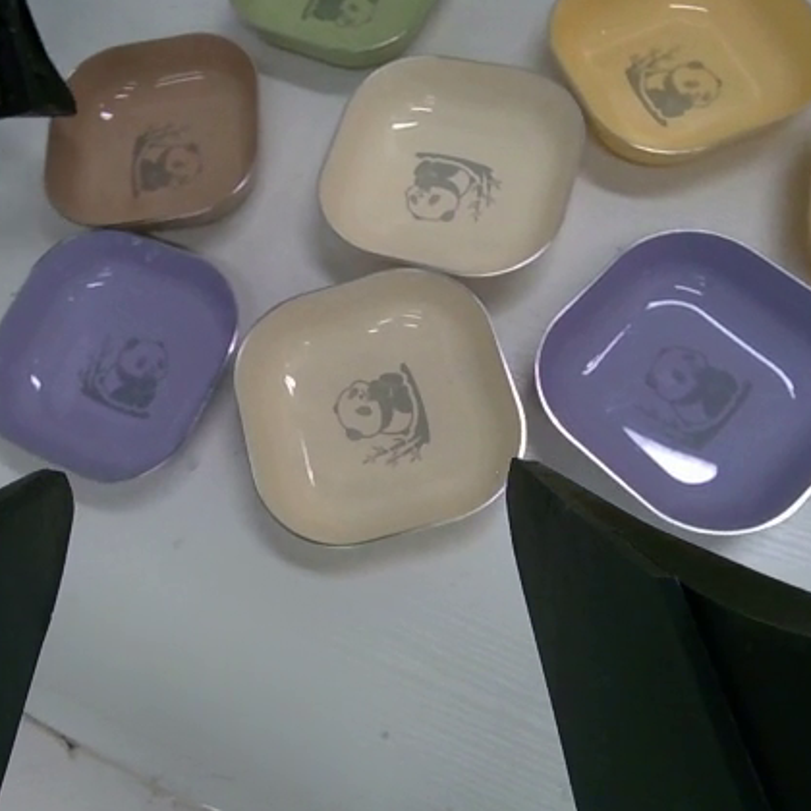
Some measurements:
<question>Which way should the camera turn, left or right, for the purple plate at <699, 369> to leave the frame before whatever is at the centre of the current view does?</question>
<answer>left</answer>
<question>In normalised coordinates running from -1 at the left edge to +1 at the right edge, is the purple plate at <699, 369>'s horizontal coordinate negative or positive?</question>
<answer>positive</answer>
